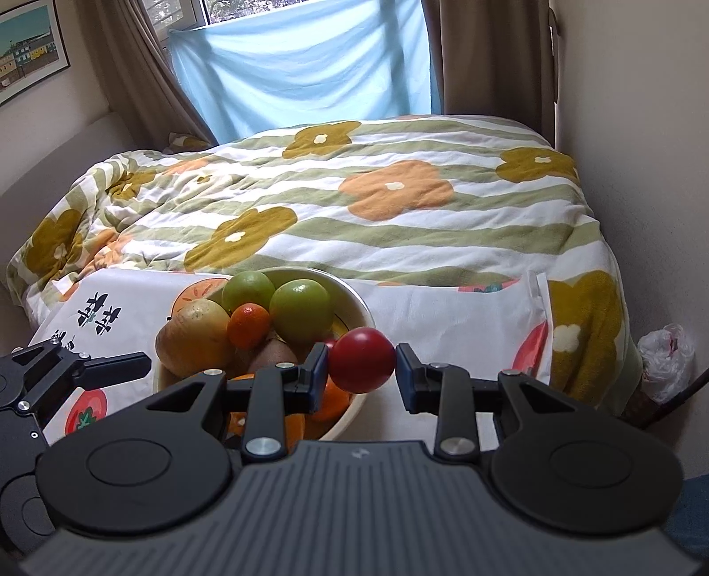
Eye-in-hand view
<question>The red tomato at (361, 365) — depth?
(1) 0.132 metres (2) 0.062 metres</question>
<answer>(1) 0.132 metres</answer>
<question>Which one is more distant from the lens: the flowery striped blanket at (399, 212) or the bowl at (354, 301)?
(1) the bowl (2) the flowery striped blanket</question>
<answer>(2) the flowery striped blanket</answer>
<question>Say how far the blue sheet at (306, 66) is from the bowl at (354, 301).
(1) 0.893 metres (2) 2.373 metres (3) 1.456 metres</question>
<answer>(3) 1.456 metres</answer>
<question>Which is nearer to the camera, would you say: the spot at (435, 312) or the blue sheet at (306, 66)?
(1) the spot at (435, 312) (2) the blue sheet at (306, 66)</question>
<answer>(1) the spot at (435, 312)</answer>
